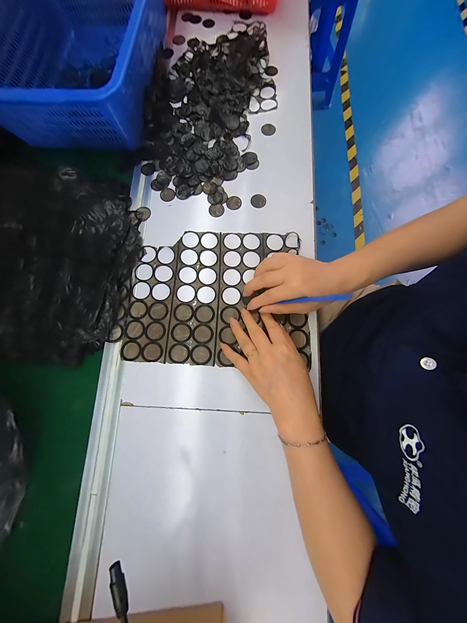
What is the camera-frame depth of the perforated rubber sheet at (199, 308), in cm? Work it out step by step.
Opposite edges: (110, 336), (311, 335)
Physical size across the view ≈ 33.2 cm
Size in the image = √((311 - 110)² + (336 - 335)²) = 201 px
Focal length ≈ 210 px
Distance = focal length × physical size / size in the image = 210 × 33.2 / 201 = 34.7 cm
